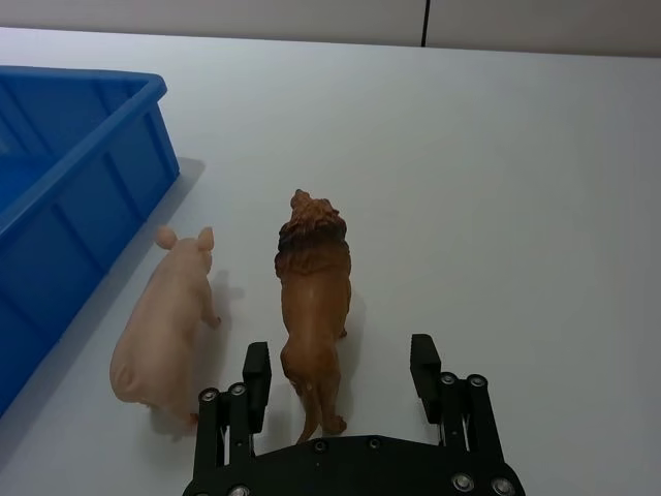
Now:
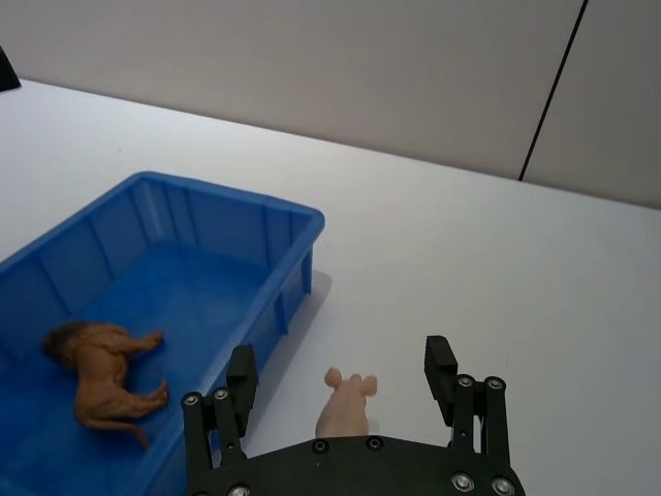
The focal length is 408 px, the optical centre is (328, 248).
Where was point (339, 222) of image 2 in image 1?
[216, 109]
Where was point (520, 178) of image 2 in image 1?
[421, 44]
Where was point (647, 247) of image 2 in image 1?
[546, 86]
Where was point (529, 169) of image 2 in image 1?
[426, 31]
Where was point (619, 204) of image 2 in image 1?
[520, 52]
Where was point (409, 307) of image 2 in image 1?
[289, 175]
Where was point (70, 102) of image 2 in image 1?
out of view
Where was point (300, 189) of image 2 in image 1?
[174, 85]
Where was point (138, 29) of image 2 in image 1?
out of view
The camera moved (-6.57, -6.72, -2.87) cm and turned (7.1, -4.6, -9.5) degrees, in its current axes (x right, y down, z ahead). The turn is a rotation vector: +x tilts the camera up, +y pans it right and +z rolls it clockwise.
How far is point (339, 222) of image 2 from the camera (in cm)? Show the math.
In image 1: (216, 109)
Lens distortion: small
With the camera's turn undone = (216, 109) rotated by (-7.1, 4.6, 9.5) degrees = (273, 152)
Shift in y = 152 − 222 = -70 px
Pixels from centre = 152 − 248 = -96 px
Depth = (focal length × move down − pixels from centre × move ahead) / shift = (408 × (-6.72) − (-96) × (-2.87)) / (-70) = (-2741.76 − 275.52) / (-70) = -3017.28 / (-70) = 43.1 cm
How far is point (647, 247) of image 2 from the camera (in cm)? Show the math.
In image 1: (546, 86)
Lens distortion: small
With the camera's turn undone = (546, 86) rotated by (-7.1, 4.6, 9.5) degrees = (602, 176)
Shift in y = 176 − 247 = -71 px
Pixels from centre = 176 − 248 = -72 px
Depth = (focal length × move down − pixels from centre × move ahead) / shift = (408 × (-6.72) − (-72) × (-2.87)) / (-71) = (-2741.76 − 206.64) / (-71) = -2948.4 / (-71) = 41.5 cm
